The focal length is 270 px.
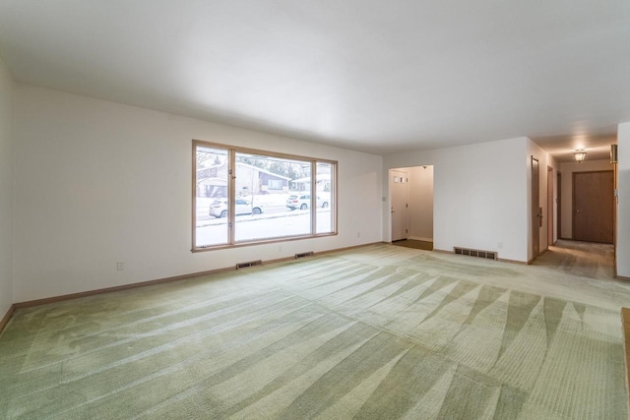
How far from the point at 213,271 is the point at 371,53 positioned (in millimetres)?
4083

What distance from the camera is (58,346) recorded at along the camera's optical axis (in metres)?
2.39

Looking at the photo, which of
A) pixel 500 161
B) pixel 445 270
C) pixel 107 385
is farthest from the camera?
pixel 500 161

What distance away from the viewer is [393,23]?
1987 mm

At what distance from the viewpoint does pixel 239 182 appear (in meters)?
5.10

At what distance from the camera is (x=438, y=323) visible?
2.83m

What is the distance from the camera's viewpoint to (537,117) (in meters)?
4.16

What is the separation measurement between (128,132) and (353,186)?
16.5 ft

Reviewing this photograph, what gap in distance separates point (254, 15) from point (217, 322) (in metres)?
2.83

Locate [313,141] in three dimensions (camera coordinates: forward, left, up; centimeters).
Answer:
(611, 3, 157)

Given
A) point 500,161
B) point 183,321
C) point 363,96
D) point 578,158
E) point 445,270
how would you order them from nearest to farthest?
point 183,321 → point 363,96 → point 445,270 → point 500,161 → point 578,158

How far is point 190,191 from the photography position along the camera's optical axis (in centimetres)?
448

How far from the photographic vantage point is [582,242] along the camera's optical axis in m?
8.04

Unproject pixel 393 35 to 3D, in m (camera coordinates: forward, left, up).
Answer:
(2.14, -0.62, 1.39)

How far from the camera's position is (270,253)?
5496 mm

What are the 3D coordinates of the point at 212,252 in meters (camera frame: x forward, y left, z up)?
(4.70, 1.80, -0.74)

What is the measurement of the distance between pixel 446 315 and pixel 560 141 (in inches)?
208

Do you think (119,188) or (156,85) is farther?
(119,188)

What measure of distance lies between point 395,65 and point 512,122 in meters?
3.12

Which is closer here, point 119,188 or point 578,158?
point 119,188

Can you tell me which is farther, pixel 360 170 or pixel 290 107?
pixel 360 170

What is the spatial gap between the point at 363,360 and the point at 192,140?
4130mm

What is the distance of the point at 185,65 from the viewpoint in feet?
8.76
